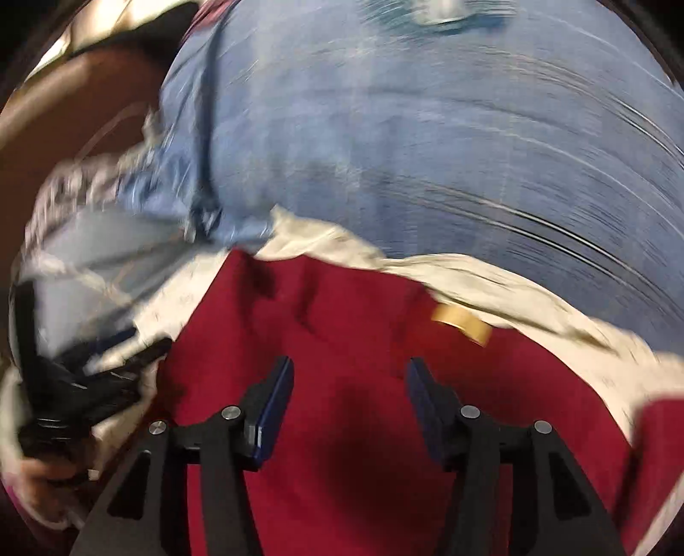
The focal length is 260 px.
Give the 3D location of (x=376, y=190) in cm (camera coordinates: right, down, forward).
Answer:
(3.0, -9.9, 25.2)

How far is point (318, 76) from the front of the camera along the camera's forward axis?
8.90 inches

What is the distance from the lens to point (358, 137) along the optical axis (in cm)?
23.9

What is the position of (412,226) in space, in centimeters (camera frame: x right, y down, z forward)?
(6.6, -6.2, 25.3)

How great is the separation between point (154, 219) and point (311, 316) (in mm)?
348

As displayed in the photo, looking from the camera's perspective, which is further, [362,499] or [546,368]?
[546,368]

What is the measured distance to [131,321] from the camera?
0.280 m

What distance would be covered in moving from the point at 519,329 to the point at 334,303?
173 millimetres

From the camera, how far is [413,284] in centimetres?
23.4

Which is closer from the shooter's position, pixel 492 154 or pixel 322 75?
pixel 492 154

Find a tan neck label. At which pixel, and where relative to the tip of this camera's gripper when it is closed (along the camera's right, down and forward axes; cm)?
(462, 323), offset (9.4, -0.8, 7.0)

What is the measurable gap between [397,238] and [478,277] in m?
0.093

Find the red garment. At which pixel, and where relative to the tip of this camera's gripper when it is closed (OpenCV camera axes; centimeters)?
(351, 419), offset (0.2, 4.9, 2.8)

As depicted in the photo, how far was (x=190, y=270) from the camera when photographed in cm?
33.4

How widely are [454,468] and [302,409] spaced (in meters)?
0.122

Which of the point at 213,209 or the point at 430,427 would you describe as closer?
the point at 430,427

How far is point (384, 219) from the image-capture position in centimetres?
26.2

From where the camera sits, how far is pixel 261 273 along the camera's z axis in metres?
0.251

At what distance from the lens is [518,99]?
0.499ft
